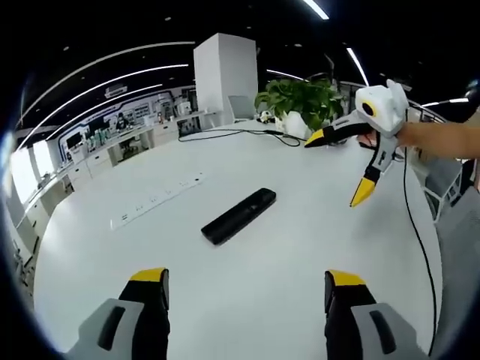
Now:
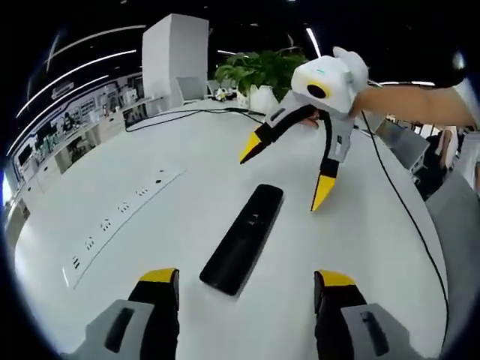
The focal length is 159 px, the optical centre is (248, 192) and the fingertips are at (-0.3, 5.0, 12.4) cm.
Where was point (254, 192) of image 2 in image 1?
[255, 192]
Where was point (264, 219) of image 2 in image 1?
[256, 208]
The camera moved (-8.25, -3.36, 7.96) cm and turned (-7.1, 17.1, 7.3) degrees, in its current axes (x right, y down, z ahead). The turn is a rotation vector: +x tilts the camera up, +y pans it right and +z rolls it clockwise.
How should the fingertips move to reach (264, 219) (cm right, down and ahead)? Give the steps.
Match in image 1: (256, 208)
Lens distortion: small
Corrected for the turn = (256, 208) rotated by (7.1, -17.1, -7.3) degrees = (209, 190)
Disparity in x = 209 − 264 = -55 px
Pixels from centre = 209 − 248 = -39 px
Depth = (focal length × move right − pixels from centre × move ahead) ÷ disparity = (159 × (-8.25) − (-39) × 7.96) ÷ (-55) = (-1311.75 − (-310.44)) ÷ (-55) = -1001.31 ÷ (-55) = 18.2 cm
Right of the camera = (x − centre x) × depth ÷ focal length = (264 − 248) × 18.2 ÷ 159 = 1.8 cm
Down from the camera = (y − centre y) × depth ÷ focal length = (219 − 192) × 18.2 ÷ 159 = 3.1 cm
Offset = (right, down, depth) − fingertips = (1.8, 3.1, 18.2) − (-0.3, 5.0, 12.4) = (2.1, -1.9, 5.8) cm
Would the fingertips close on that exact spot? no
